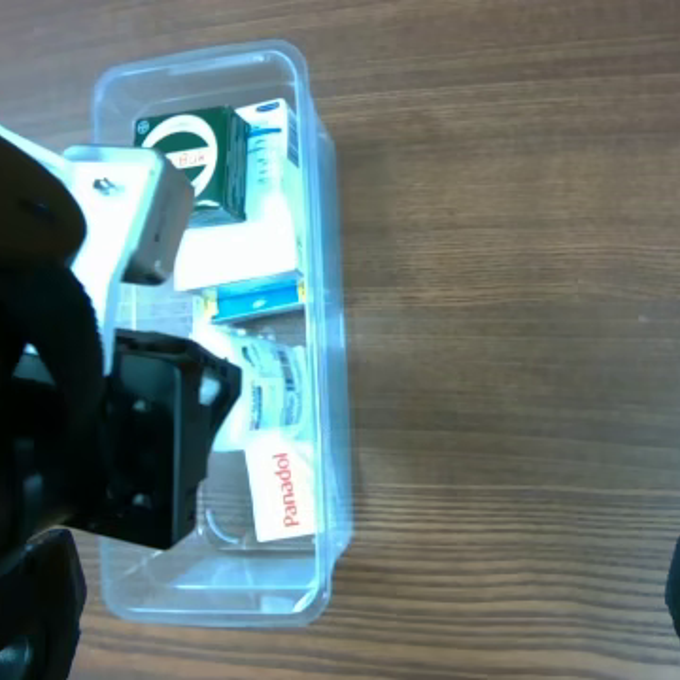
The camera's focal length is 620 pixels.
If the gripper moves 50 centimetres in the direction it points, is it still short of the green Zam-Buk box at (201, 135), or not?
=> nope
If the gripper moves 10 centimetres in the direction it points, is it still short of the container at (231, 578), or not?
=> yep
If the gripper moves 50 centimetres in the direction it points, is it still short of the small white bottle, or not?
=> nope
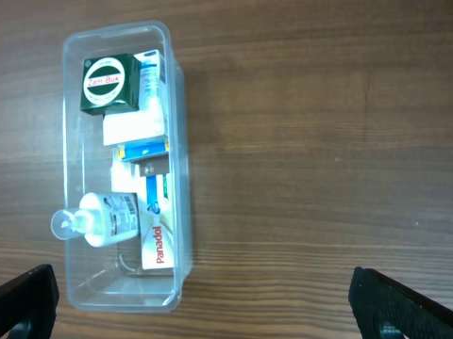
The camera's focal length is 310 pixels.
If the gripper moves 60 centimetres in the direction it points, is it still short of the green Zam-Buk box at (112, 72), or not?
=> nope
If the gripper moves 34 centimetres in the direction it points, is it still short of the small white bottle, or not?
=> nope
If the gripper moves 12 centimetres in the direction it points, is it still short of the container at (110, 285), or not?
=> yep
